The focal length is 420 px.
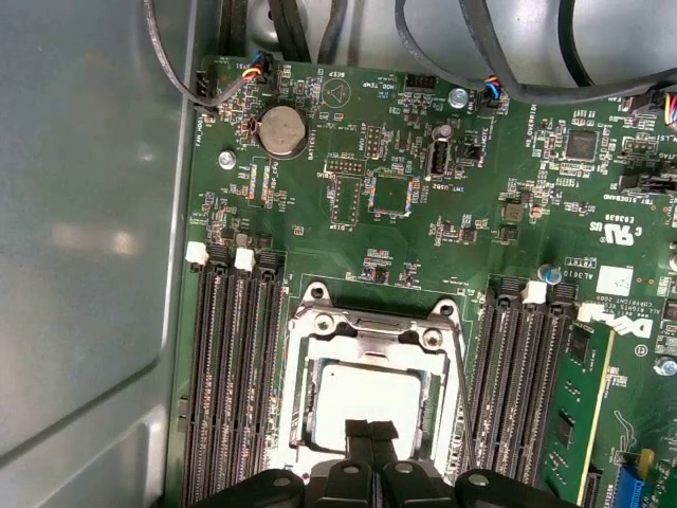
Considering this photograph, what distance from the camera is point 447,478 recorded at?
0.18m

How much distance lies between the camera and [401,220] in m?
0.18

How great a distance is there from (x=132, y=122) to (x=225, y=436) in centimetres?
13.9

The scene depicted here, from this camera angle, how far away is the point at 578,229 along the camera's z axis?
0.561 feet

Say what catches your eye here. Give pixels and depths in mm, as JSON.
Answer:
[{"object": "metal cover", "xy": [369, 333], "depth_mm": 177}, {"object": "green board", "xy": [423, 243], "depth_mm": 178}, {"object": "chip", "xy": [366, 393], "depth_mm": 177}]

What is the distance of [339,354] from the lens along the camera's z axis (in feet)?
0.58

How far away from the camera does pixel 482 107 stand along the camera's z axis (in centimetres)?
16.8

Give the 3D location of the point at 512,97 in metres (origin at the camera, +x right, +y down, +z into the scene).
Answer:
(0.065, -0.060, 0.155)

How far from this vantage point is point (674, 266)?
0.552ft

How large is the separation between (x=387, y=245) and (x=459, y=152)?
0.05 meters

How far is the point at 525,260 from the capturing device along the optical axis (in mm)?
174

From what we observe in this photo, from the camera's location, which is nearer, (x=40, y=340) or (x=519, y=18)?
(x=40, y=340)

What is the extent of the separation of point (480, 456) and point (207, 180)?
0.17 meters

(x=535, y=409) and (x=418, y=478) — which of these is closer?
(x=418, y=478)

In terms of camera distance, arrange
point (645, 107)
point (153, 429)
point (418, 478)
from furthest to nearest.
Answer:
point (153, 429) → point (645, 107) → point (418, 478)

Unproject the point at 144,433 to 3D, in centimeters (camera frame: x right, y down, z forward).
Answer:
(-8.7, 7.8, 18.7)

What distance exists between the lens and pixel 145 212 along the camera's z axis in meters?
0.16

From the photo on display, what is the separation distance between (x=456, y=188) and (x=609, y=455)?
0.435ft
